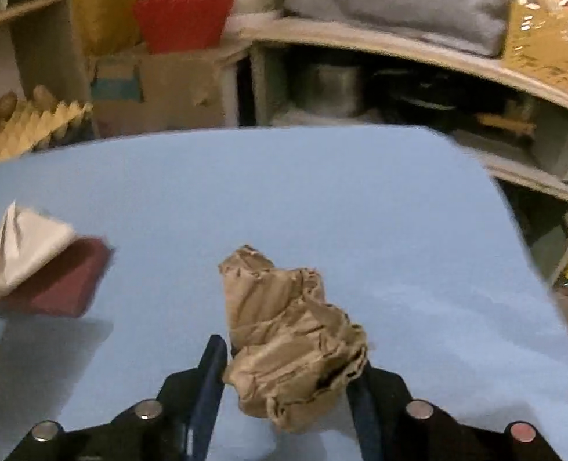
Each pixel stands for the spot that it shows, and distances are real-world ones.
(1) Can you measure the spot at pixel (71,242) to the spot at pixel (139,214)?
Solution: 72 millimeters.
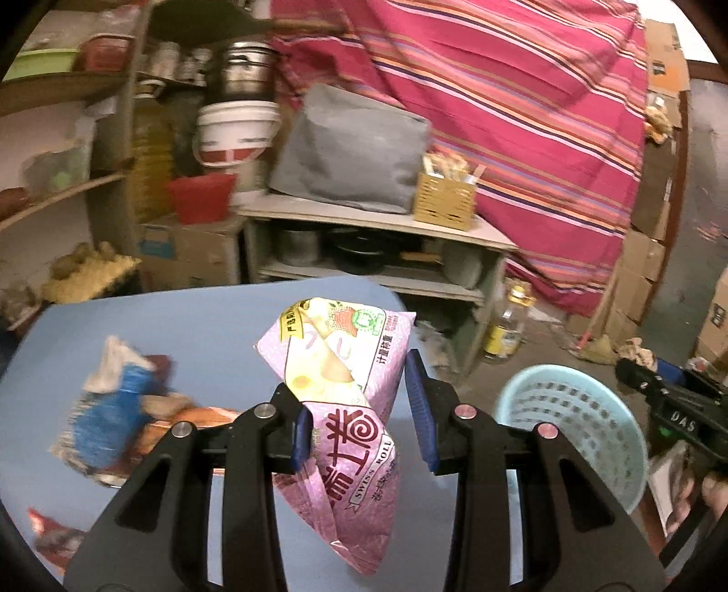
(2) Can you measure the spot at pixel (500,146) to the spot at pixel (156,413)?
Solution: 1182 millimeters.
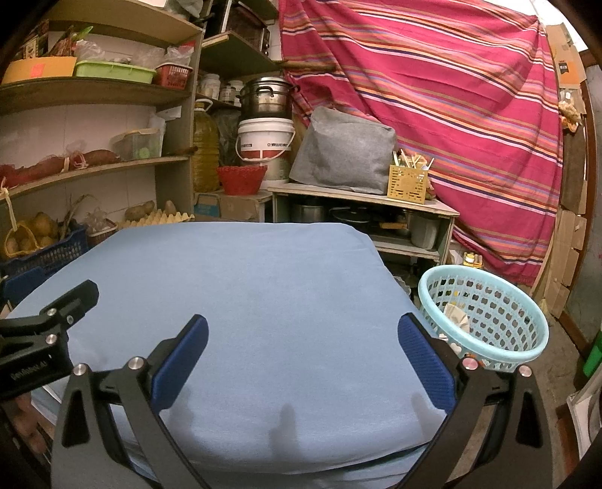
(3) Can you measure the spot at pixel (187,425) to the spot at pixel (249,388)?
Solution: 68 millimeters.
